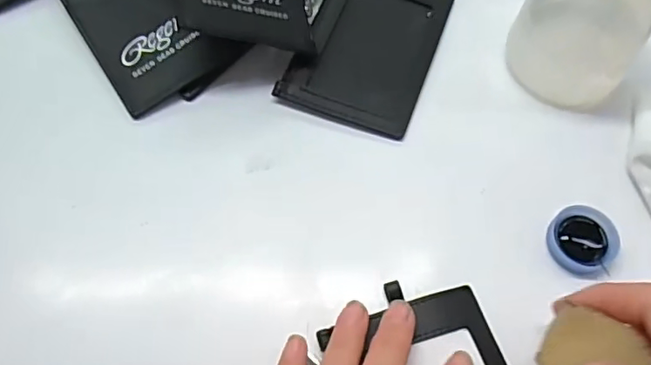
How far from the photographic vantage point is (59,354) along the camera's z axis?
51.7 centimetres

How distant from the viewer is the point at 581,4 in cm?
28.9

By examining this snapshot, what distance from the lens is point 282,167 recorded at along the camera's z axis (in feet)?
0.96

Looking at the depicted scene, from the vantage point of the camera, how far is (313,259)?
271 mm

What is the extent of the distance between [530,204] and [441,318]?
76 millimetres

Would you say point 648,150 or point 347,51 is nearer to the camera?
point 648,150

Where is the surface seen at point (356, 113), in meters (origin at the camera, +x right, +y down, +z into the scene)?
(0.017, -0.037, 0.303)

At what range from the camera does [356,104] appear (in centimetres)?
30.5

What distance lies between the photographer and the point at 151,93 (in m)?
0.31

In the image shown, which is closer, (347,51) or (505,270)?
(505,270)

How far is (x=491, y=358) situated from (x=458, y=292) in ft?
0.10

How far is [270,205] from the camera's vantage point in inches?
11.13

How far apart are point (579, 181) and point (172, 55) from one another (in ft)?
0.73

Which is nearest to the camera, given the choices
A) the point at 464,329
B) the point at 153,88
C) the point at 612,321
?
the point at 612,321

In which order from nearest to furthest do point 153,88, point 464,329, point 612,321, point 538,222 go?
point 612,321 → point 464,329 → point 538,222 → point 153,88

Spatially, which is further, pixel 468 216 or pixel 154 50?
pixel 154 50

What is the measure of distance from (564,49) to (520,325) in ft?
0.49

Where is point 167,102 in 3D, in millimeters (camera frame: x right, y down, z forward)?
(-86, -44, 309)

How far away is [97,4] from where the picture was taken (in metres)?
0.32

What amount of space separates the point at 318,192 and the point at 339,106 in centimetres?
5.0

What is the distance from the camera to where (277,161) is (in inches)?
11.57

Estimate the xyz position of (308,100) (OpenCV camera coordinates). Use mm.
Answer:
(-9, -44, 304)

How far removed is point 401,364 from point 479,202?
0.316 ft
